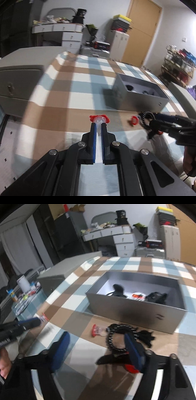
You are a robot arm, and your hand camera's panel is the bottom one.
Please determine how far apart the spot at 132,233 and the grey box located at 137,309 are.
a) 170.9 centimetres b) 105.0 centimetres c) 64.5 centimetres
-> a
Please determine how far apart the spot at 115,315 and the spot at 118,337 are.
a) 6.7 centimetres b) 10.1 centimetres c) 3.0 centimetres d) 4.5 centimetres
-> d
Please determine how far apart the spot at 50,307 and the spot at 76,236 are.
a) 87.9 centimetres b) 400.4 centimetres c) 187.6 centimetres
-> c
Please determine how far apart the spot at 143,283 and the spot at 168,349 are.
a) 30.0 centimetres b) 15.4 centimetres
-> b
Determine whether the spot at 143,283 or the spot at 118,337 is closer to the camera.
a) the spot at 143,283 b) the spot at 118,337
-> b
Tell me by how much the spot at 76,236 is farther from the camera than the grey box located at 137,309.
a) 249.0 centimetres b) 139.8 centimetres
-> b
